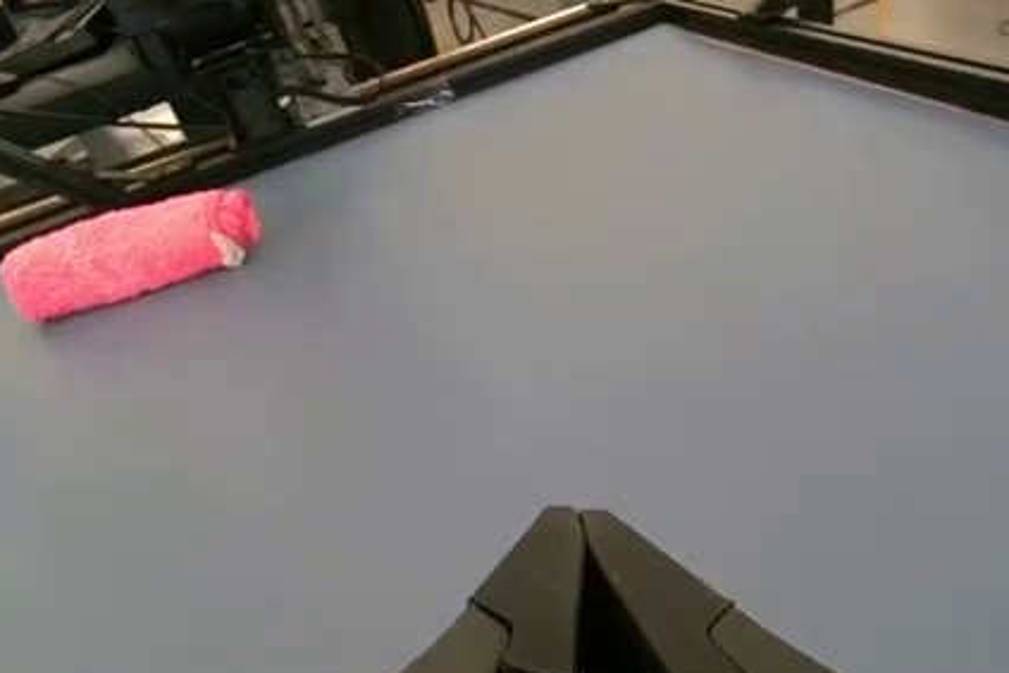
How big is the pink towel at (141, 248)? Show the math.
Physical size: about 16.8 cm
Edge pixels: (6, 290), (255, 214)
Apparent size = sqrt((255 - 6)^2 + (290 - 214)^2) = 260 px
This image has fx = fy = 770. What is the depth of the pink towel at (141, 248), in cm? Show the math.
Depth = focal length * physical size / apparent size = 770 * 16.8 / 260 = 49.8 cm
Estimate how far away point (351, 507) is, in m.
0.29
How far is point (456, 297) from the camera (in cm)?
40.8
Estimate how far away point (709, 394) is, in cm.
28.9
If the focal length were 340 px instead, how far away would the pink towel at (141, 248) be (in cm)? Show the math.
Depth = focal length * physical size / apparent size = 340 * 16.8 / 260 = 22.0 cm
